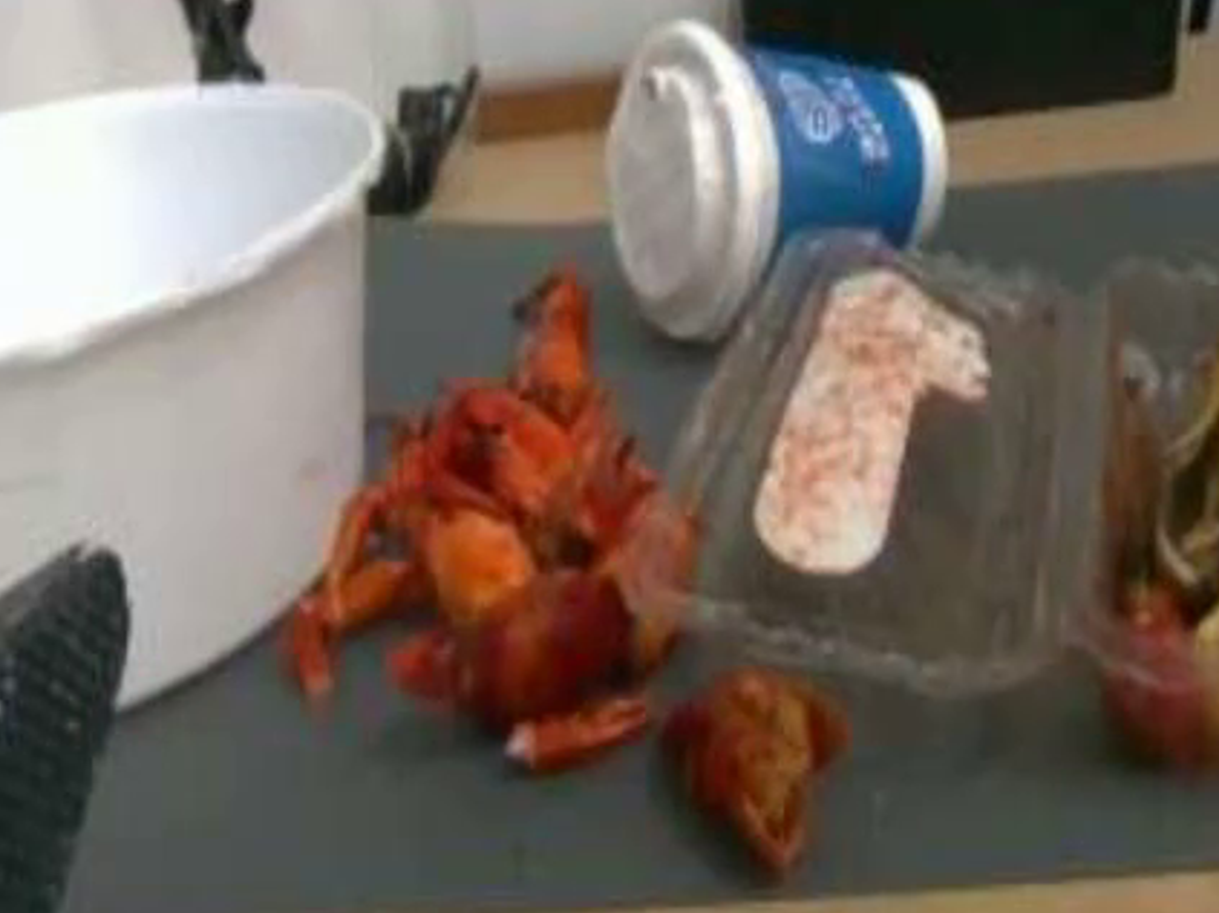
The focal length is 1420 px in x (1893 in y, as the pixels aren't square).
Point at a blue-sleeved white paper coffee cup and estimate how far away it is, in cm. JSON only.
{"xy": [744, 151], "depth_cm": 48.6}
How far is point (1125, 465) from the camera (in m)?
0.378
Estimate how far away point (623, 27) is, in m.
0.796
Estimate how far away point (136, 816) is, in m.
0.339
